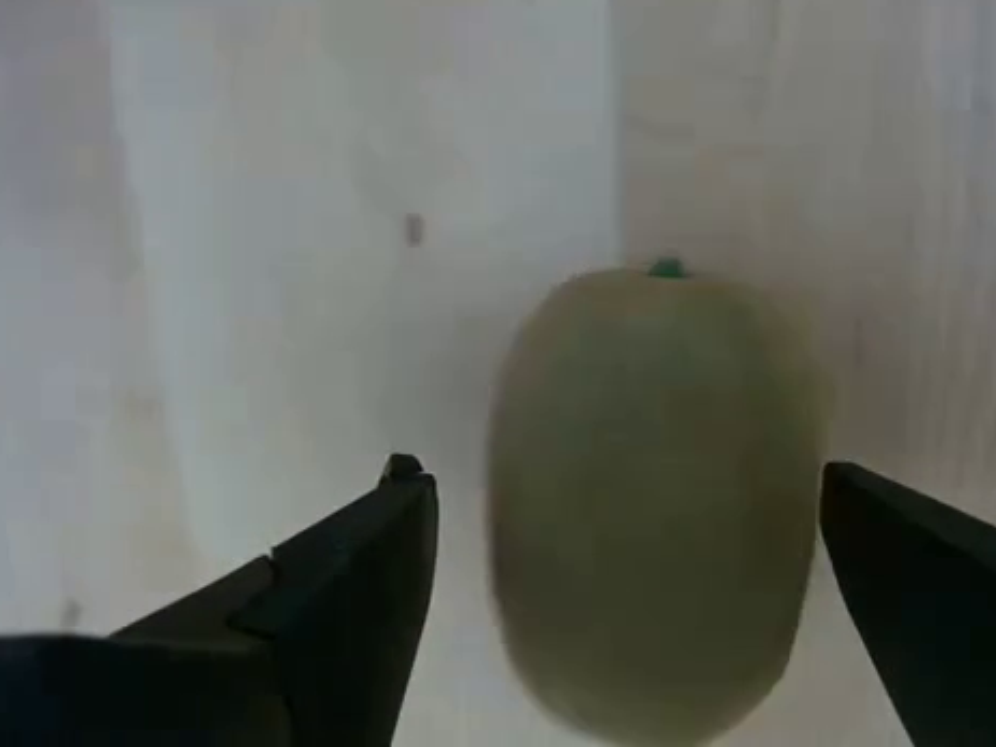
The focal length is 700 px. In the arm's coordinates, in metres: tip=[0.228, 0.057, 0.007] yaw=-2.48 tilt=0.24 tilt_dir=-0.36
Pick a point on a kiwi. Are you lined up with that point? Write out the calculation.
Kiwi: pixel (657, 502)
Spot straight below the gripper: (626, 487)
Error right in the image ~ 0.005 m
Error up in the image ~ 0.002 m
Image right, in the arm's axes = (cos(yaw), sin(yaw)) = (cos(-2.48), sin(-2.48)) = (-0.789, -0.614)
Image up, in the arm's axes = (-sin(yaw), cos(yaw)) = (0.614, -0.789)
Move = error right * image right + error up * image up = 0.005 * (-0.789, -0.614) + 0.002 * (0.614, -0.789) = (-0.003, -0.005) m
New position = tip + move = (0.228, 0.057) + (-0.003, -0.005) = (0.225, 0.052) m
Length of the move = sqrt((-0.003)**2 + (-0.005)**2) = 0.006 m
Lined up (within 0.02 m)? 0.006 < 0.02, so yes
